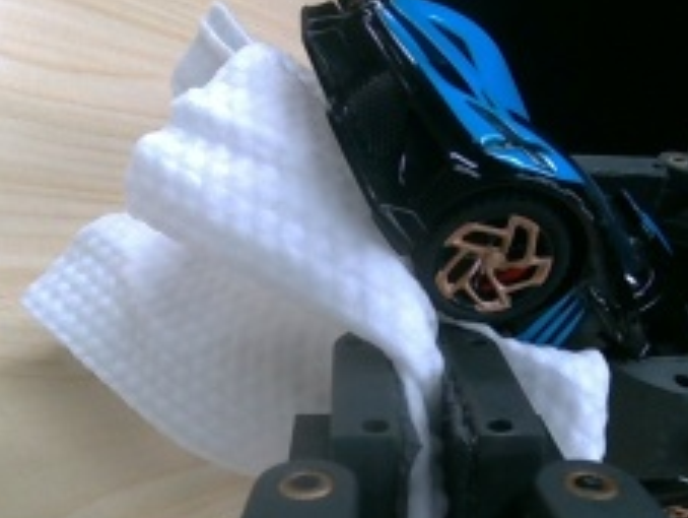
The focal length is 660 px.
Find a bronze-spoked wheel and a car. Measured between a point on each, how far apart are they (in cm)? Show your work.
Bronze-spoked wheel: pixel (491, 260), depth ≈ 10.2 cm
Car: pixel (537, 254), depth ≈ 10.0 cm
Gap in the image plane ≈ 0.7 cm
Depth gap = 10.2 - 10.0 = 0.2 cm
Total distance = sqrt(gap in the image plane^2 + depth gap^2) = sqrt(0.7^2 + 0.2^2) = 0.7 cm
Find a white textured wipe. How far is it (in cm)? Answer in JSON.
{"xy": [193, 327], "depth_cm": 10.6}
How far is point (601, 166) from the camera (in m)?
0.162
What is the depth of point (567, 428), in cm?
9.8
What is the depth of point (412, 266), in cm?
9.7
